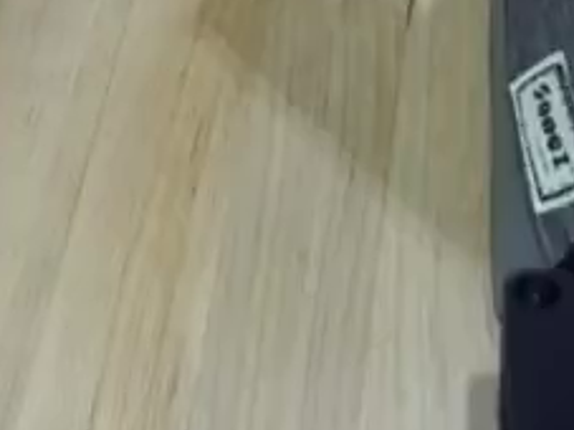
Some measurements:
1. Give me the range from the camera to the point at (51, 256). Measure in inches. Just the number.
11.3
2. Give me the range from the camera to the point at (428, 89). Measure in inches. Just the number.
11.2
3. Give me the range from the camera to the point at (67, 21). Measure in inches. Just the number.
12.6
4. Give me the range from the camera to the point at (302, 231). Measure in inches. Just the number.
10.8
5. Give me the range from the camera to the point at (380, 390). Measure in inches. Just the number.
9.9
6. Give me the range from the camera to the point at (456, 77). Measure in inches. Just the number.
11.2
